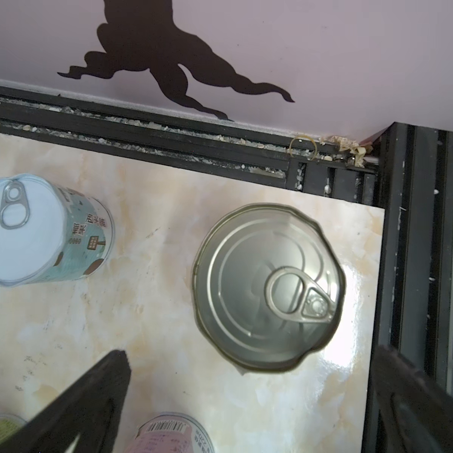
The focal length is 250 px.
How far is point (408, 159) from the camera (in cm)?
24.1
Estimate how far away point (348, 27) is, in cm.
16.1
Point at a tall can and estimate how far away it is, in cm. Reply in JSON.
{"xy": [173, 433], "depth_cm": 18.4}
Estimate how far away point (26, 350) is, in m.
0.219
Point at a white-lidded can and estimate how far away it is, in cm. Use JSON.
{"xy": [37, 231], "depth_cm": 17.6}
